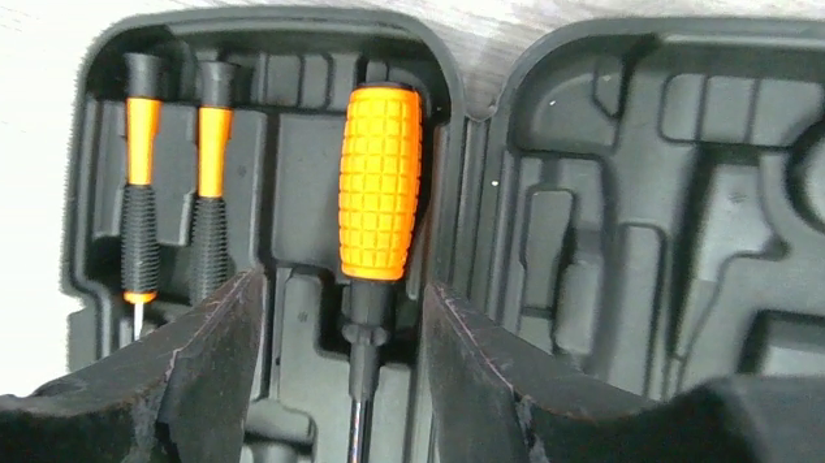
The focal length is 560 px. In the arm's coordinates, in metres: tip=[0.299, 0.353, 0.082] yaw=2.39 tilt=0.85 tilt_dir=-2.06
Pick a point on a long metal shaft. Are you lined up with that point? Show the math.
Long metal shaft: at (358, 435)
Going straight down, the gripper lands at: (375, 271)
Offset right in the image ≈ -0.008 m
Offset up in the image ≈ -0.061 m
Image right, in the arm's axes = (cos(yaw), sin(yaw)) = (cos(2.39), sin(2.39)) = (-0.731, 0.683)
Image up, in the arm's axes = (-sin(yaw), cos(yaw)) = (-0.683, -0.731)
Move = offset right · image right + offset up · image up = -0.008 · (-0.731, 0.683) + (-0.061) · (-0.683, -0.731) = (0.048, 0.039) m
Target = tip + move = (0.299, 0.353) + (0.048, 0.039) = (0.347, 0.392) m
Distance to move = √(0.048² + 0.039²) = 0.062 m
Lined up (within 0.02 m)? 0.062 ≥ 0.02, so no
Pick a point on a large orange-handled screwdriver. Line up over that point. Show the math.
Large orange-handled screwdriver: at (381, 148)
Going straight down, the gripper lands at: (375, 271)
Offset right in the image ≈ 0.002 m
Offset up in the image ≈ 0.040 m
Image right, in the arm's axes = (cos(yaw), sin(yaw)) = (cos(2.39), sin(2.39)) = (-0.731, 0.683)
Image up, in the arm's axes = (-sin(yaw), cos(yaw)) = (-0.683, -0.731)
Move = offset right · image right + offset up · image up = 0.002 · (-0.731, 0.683) + 0.040 · (-0.683, -0.731) = (-0.029, -0.028) m
Target = tip + move = (0.299, 0.353) + (-0.029, -0.028) = (0.270, 0.325) m
Distance to move = √((-0.029)² + (-0.028)²) = 0.040 m
Already lined up (within 0.02 m)? 0.040 ≥ 0.02, so no
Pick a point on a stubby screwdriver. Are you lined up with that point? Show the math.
Stubby screwdriver: at (216, 70)
Going straight down, the gripper lands at: (375, 271)
Offset right in the image ≈ -0.061 m
Offset up in the image ≈ 0.069 m
Image right, in the arm's axes = (cos(yaw), sin(yaw)) = (cos(2.39), sin(2.39)) = (-0.731, 0.683)
Image up, in the arm's axes = (-sin(yaw), cos(yaw)) = (-0.683, -0.731)
Move = offset right · image right + offset up · image up = -0.061 · (-0.731, 0.683) + 0.069 · (-0.683, -0.731) = (-0.003, -0.092) m
Target = tip + move = (0.299, 0.353) + (-0.003, -0.092) = (0.296, 0.261) m
Distance to move = √((-0.003)² + (-0.092)²) = 0.092 m
Lined up (within 0.02 m)? 0.092 ≥ 0.02, so no
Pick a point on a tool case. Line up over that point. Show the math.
Tool case: at (660, 207)
Going straight down, the gripper lands at: (375, 271)
Offset right in the image ≈ 0.088 m
Offset up in the image ≈ 0.021 m
Image right, in the arm's axes = (cos(yaw), sin(yaw)) = (cos(2.39), sin(2.39)) = (-0.731, 0.683)
Image up, in the arm's axes = (-sin(yaw), cos(yaw)) = (-0.683, -0.731)
Move = offset right · image right + offset up · image up = 0.088 · (-0.731, 0.683) + 0.021 · (-0.683, -0.731) = (-0.079, 0.045) m
Target = tip + move = (0.299, 0.353) + (-0.079, 0.045) = (0.220, 0.398) m
Distance to move = √((-0.079)² + 0.045²) = 0.091 m
Already lined up (within 0.02 m)? 0.091 ≥ 0.02, so no
